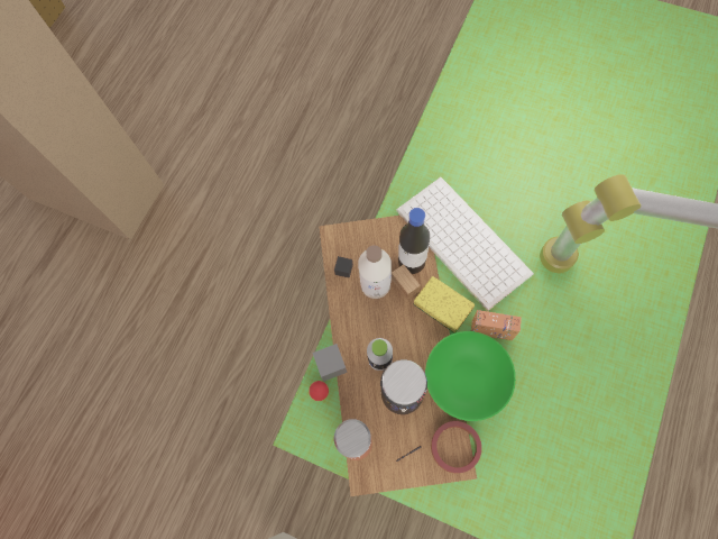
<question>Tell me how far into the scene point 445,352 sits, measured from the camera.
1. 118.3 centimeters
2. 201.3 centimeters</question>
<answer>1.</answer>
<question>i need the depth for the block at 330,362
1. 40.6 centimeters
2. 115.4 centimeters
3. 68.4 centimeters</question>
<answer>2.</answer>
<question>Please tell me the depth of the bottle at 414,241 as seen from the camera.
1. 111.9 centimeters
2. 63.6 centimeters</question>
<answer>1.</answer>
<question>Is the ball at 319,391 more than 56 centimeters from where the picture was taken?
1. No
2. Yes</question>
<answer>2.</answer>
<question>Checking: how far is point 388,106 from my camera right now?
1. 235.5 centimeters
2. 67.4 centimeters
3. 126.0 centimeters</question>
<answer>1.</answer>
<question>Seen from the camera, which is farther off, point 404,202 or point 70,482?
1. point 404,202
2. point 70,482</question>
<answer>2.</answer>
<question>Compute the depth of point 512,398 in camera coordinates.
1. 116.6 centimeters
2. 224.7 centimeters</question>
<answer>1.</answer>
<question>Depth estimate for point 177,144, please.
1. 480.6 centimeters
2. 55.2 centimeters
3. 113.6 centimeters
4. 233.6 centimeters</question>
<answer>4.</answer>
